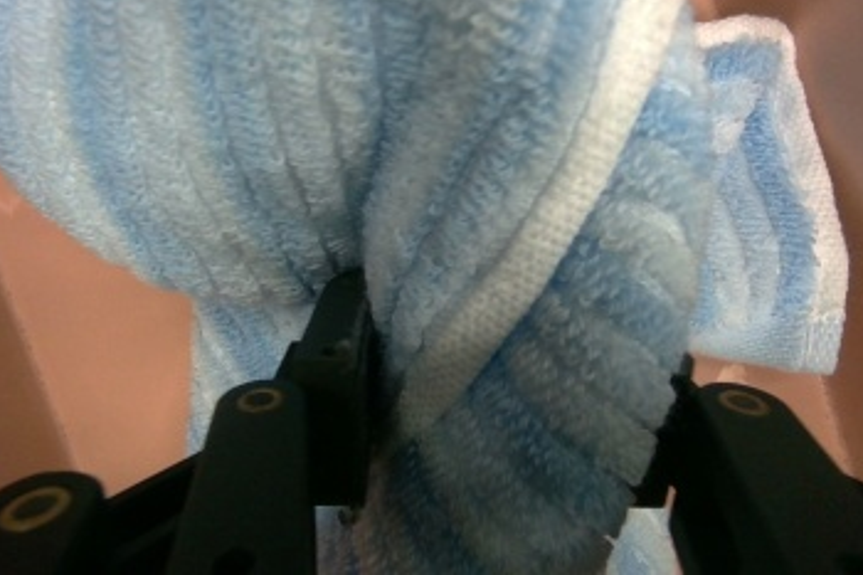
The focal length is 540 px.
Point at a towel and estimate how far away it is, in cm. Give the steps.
Location: (773, 302)
Endpoints: (767, 367), (776, 19)
Size in the image = √((776 - 767)² + (367 - 19)²) = 348 px
Physical size ≈ 7.4 cm
Depth = focal length × physical size / size in the image = 540 × 7.4 / 348 = 11.5 cm
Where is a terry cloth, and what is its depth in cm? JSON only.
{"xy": [267, 136], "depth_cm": 8.1}
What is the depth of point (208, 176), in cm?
8.5
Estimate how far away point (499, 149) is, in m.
0.070
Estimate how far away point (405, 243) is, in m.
0.080
